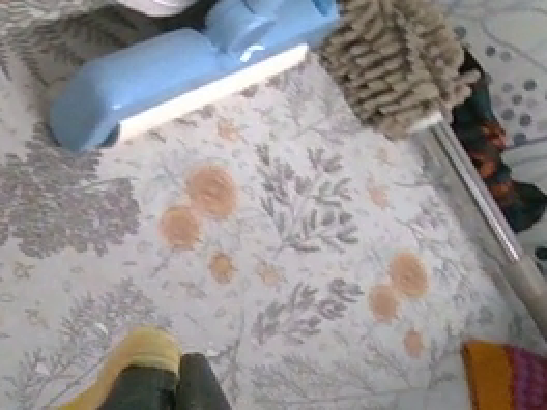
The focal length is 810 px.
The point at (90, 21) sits 549 mm from the camera.
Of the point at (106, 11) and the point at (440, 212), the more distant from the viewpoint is the point at (440, 212).
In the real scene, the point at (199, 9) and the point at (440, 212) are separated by 285 mm, point to point.
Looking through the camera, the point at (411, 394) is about 603 mm away.
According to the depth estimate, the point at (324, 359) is 566 mm from the camera.
